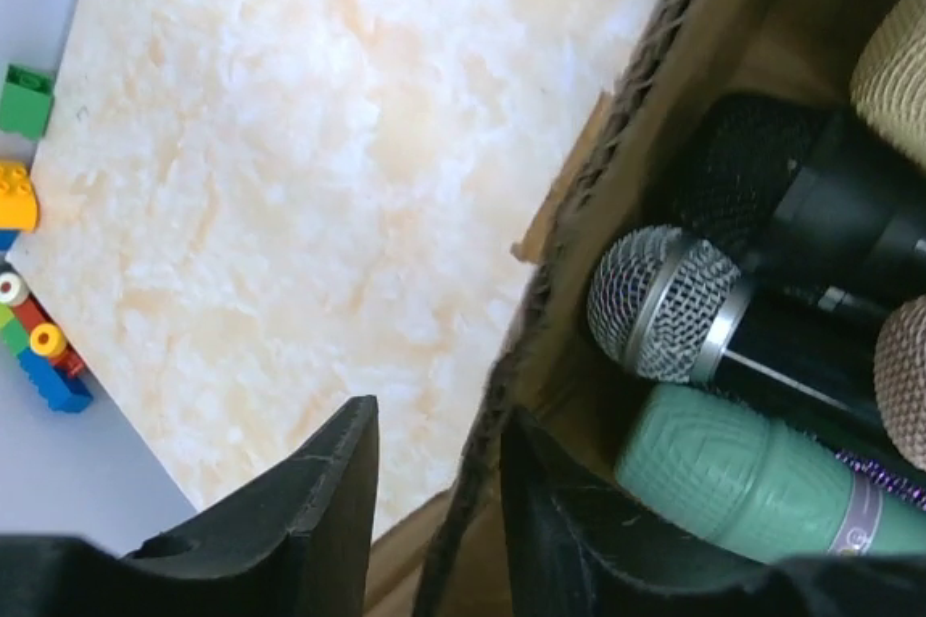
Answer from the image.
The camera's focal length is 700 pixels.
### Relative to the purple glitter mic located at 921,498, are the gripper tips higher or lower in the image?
Higher.

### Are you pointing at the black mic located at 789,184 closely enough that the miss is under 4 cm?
No.

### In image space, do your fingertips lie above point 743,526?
Yes.

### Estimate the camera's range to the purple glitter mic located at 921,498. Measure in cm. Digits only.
19.1

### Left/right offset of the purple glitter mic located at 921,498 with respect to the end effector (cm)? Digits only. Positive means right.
13.6

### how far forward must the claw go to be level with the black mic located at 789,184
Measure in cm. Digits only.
6.7

